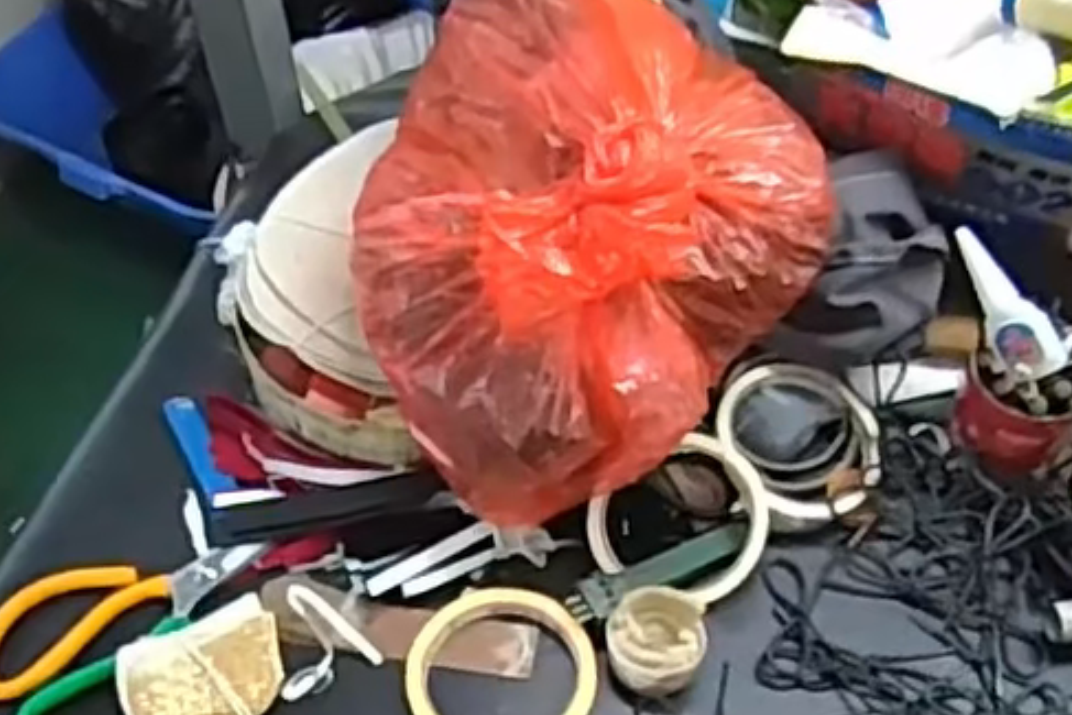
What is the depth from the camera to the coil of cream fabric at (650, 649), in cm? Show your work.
Edges: (656, 585), (656, 699)
True span across the view ≈ 5.7 cm
Span in pixels = 699 − 585 = 114 px
Focal length ≈ 1340 px
Distance = focal length × true span ÷ span in pixels = 1340 × 5.7 ÷ 114 = 67.0 cm
